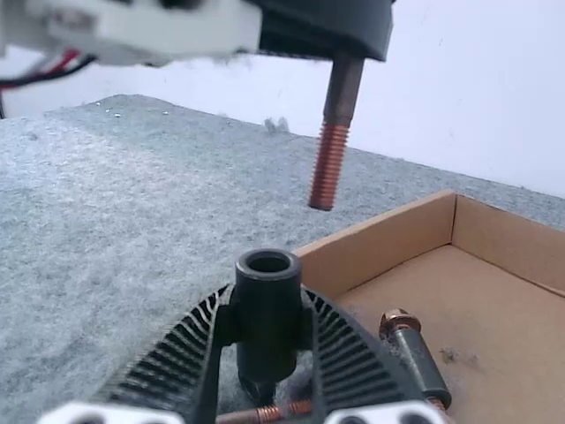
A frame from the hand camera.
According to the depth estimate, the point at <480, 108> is 43 centimeters from the camera.
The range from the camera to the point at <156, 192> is 37 centimeters.
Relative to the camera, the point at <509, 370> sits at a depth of 21 centimeters.
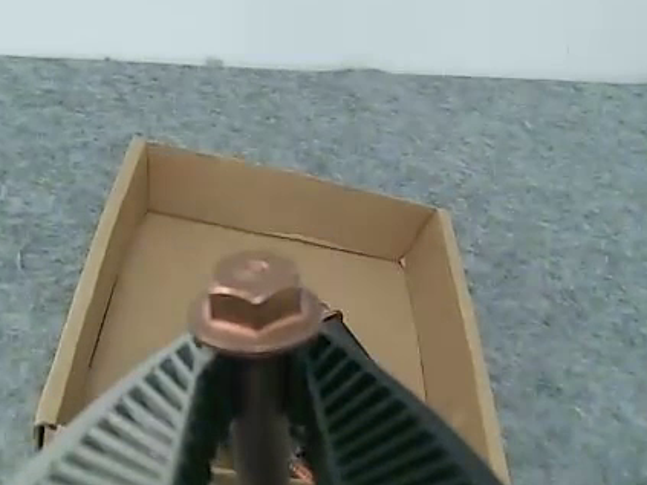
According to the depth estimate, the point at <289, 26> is 60 centimeters from the camera.
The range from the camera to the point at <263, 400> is 12 centimeters.
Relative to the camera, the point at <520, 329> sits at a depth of 43 centimeters.
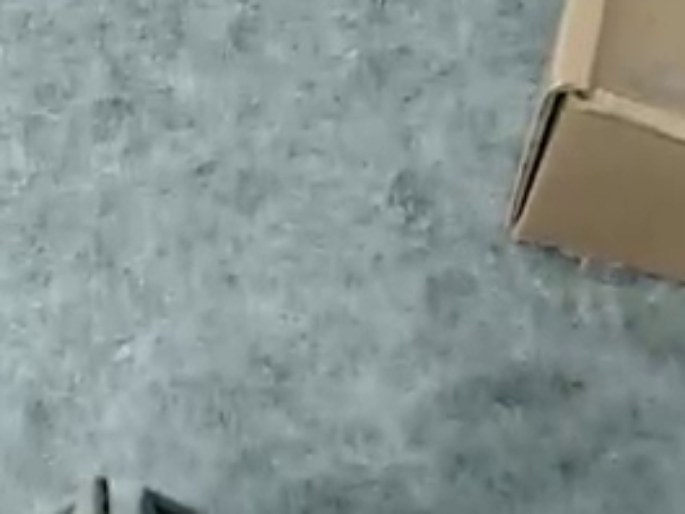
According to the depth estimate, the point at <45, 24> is 22 centimeters from the camera.
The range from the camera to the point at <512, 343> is 19 centimeters.
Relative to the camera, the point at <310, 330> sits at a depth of 19 centimeters.
